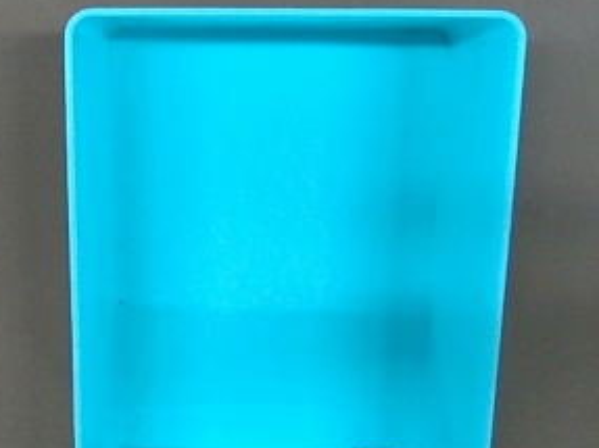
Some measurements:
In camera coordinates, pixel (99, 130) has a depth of 0.48 metres.
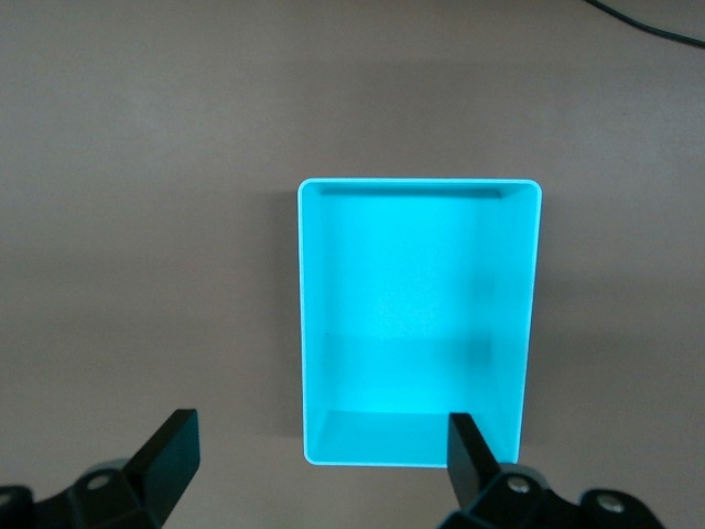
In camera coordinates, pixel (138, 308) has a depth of 0.56 metres.
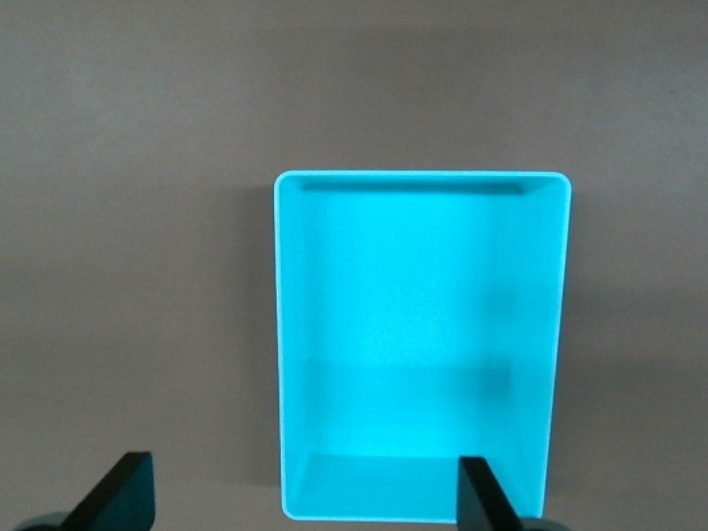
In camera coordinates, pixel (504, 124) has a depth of 0.51 metres.
